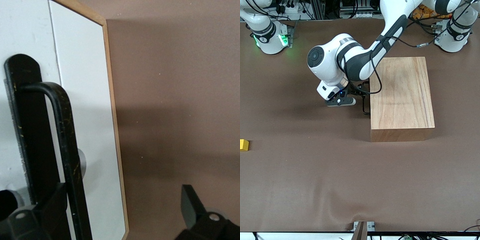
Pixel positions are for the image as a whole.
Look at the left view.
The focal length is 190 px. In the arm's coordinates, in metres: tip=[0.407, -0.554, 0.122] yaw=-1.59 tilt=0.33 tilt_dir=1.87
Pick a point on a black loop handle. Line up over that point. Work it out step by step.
Black loop handle: at (68, 150)
Going straight down, the gripper lands at: (158, 147)
Gap right in the picture ≈ -0.032 m
Gap up in the picture ≈ 0.046 m
Picture right, in the arm's axes = (cos(yaw), sin(yaw)) = (cos(-1.59), sin(-1.59)) = (-0.019, -1.000)
Picture up, in the arm's axes = (-sin(yaw), cos(yaw)) = (1.000, -0.019)
Move = gap right · picture right + gap up · picture up = -0.032 · (-0.019, -1.000) + 0.046 · (1.000, -0.019) = (0.047, 0.031) m
Target = tip + move = (0.407, -0.554) + (0.047, 0.031) = (0.454, -0.523) m
Distance to move = √(0.047² + 0.031²) = 0.056 m
Lined up to begin with (within 0.02 m)? 0.056 ≥ 0.02, so no
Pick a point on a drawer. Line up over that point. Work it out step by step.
Drawer: at (83, 125)
Going straight down, the gripper lands at: (158, 147)
Gap right in the picture ≈ -0.067 m
Gap up in the picture ≈ 0.048 m
Picture right, in the arm's axes = (cos(yaw), sin(yaw)) = (cos(-1.59), sin(-1.59)) = (-0.019, -1.000)
Picture up, in the arm's axes = (-sin(yaw), cos(yaw)) = (1.000, -0.019)
Move = gap right · picture right + gap up · picture up = -0.067 · (-0.019, -1.000) + 0.048 · (1.000, -0.019) = (0.049, 0.066) m
Target = tip + move = (0.407, -0.554) + (0.049, 0.066) = (0.456, -0.488) m
Distance to move = √(0.049² + 0.066²) = 0.082 m
Lined up to begin with (within 0.02 m)? 0.082 ≥ 0.02, so no
